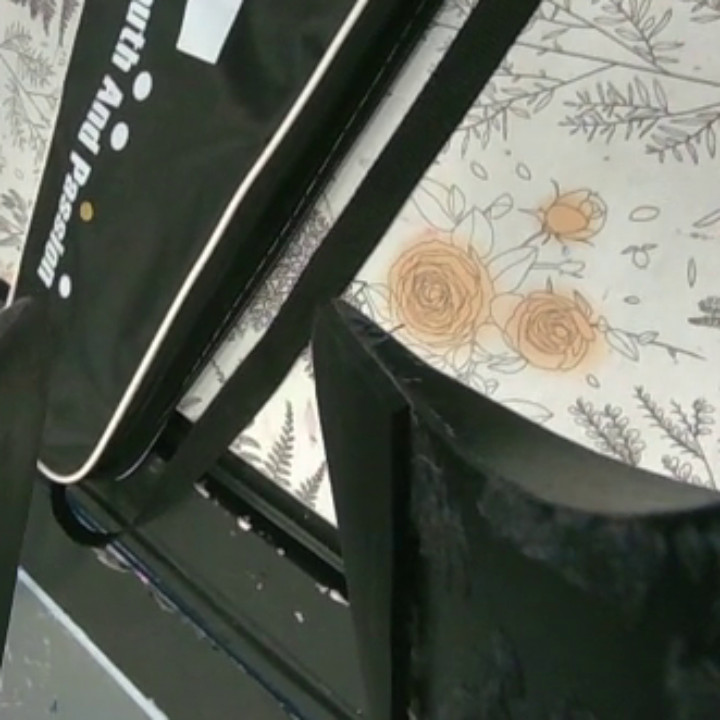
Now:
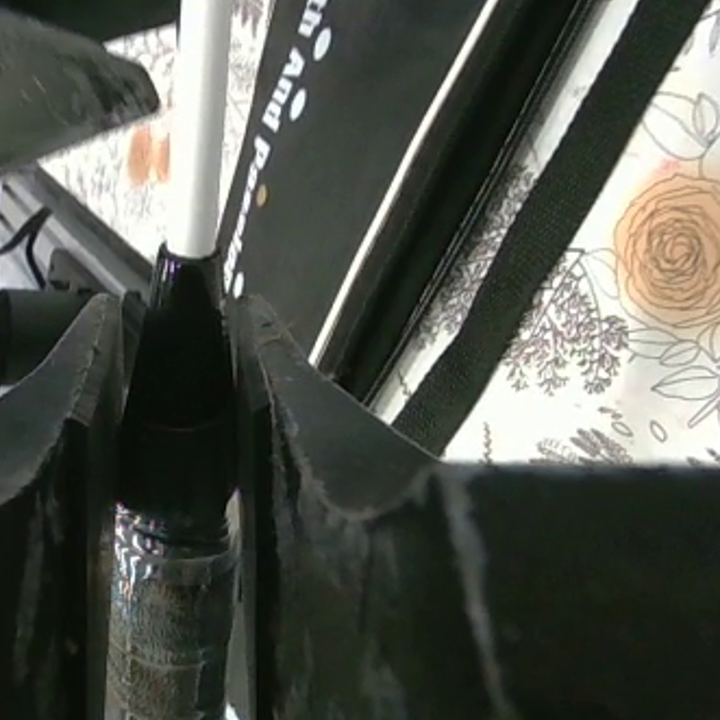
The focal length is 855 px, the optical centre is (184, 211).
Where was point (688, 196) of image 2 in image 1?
[442, 257]
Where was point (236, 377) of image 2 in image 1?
moved
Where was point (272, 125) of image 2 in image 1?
[91, 146]
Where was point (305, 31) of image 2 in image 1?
[121, 65]
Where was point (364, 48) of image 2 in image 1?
[187, 102]
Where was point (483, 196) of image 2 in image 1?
[288, 230]
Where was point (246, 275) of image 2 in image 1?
[74, 277]
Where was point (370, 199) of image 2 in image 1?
[201, 237]
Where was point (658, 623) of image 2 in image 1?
on the gripper
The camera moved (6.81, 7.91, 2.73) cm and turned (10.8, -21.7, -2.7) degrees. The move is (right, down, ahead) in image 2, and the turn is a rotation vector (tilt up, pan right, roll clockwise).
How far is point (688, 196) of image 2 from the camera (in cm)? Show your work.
In image 1: (442, 257)
Lens distortion: small
Without the rotation = (442, 257) rotated by (-10.8, 21.7, 2.7) degrees = (875, 479)
Disparity in y = 479 − 196 = 283 px
Pixels from centre = 479 − 211 = 268 px
Depth = (focal length × move down − pixels from centre × move ahead) ÷ disparity = (855 × 7.91 − 268 × 2.73) ÷ 283 = (6763.05 − 731.64) ÷ 283 = 6031.41 ÷ 283 = 21.3 cm
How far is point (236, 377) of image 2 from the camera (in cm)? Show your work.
In image 1: it moved, so can't triangulate
Depth ≈ 12.7 cm
